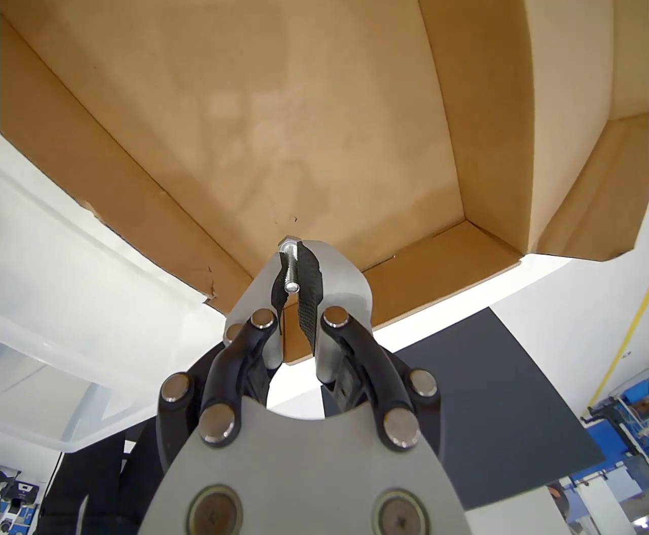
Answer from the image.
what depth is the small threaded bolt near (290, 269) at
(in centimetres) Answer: The camera is 12.4 centimetres from the small threaded bolt near (290, 269).
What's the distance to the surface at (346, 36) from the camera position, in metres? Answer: Depth: 0.134 metres.
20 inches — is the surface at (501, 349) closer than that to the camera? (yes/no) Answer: No.
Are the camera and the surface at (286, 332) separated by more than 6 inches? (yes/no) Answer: Yes.
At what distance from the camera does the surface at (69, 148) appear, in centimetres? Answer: It's 12.1 centimetres away.
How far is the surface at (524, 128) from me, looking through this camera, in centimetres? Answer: About 11.6 centimetres from the camera.
